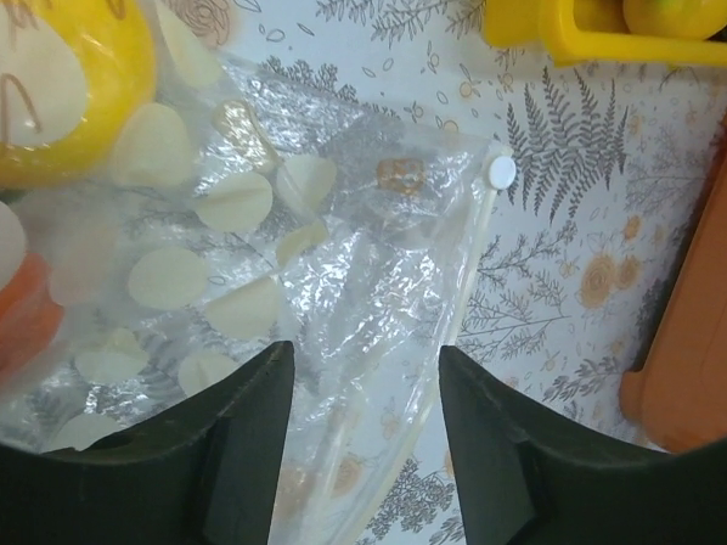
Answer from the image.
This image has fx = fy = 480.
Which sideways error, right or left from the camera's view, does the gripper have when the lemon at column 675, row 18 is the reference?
Left.

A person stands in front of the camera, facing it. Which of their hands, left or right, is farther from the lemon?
Right.

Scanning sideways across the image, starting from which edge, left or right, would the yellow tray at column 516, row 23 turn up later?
Left.

